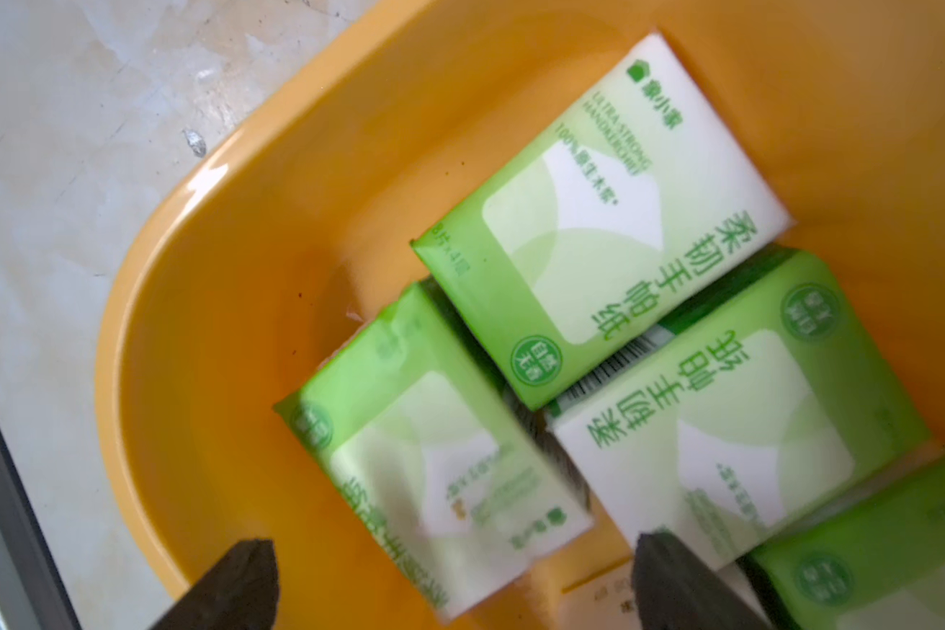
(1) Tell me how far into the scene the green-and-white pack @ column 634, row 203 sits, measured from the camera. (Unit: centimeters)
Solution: Roughly 10.9 centimeters.
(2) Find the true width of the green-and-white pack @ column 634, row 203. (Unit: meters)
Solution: Probably around 0.048 meters.
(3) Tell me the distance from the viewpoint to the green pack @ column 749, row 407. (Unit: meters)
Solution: Its depth is about 0.113 meters.
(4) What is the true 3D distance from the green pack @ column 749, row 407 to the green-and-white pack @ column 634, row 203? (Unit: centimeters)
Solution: Straight line: 5.2 centimeters.
